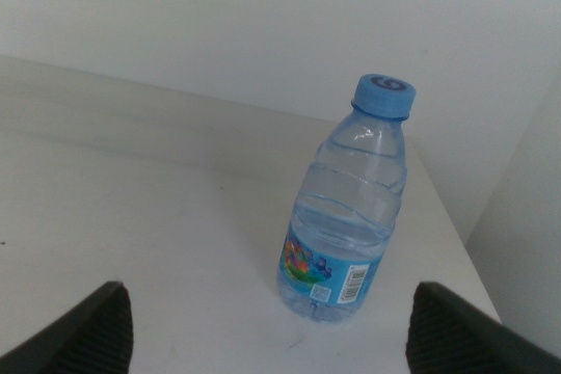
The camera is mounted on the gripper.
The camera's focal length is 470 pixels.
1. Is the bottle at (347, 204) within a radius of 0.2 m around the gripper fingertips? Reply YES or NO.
YES
